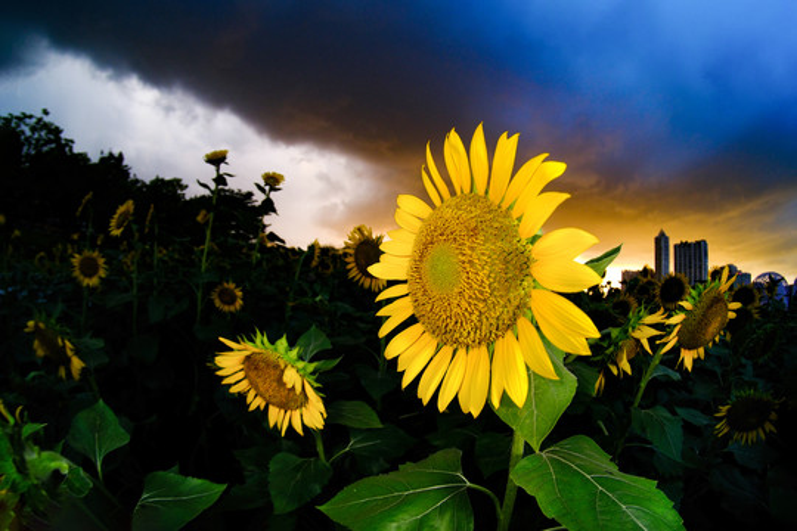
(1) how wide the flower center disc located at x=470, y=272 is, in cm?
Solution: 10.6
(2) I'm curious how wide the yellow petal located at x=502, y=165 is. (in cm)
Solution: 1.6
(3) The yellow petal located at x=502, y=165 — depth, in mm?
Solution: 458
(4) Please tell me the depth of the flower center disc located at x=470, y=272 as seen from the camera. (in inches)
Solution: 18.7
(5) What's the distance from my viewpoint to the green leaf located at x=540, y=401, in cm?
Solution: 43.0
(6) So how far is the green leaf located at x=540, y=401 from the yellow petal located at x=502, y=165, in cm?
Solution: 19.6
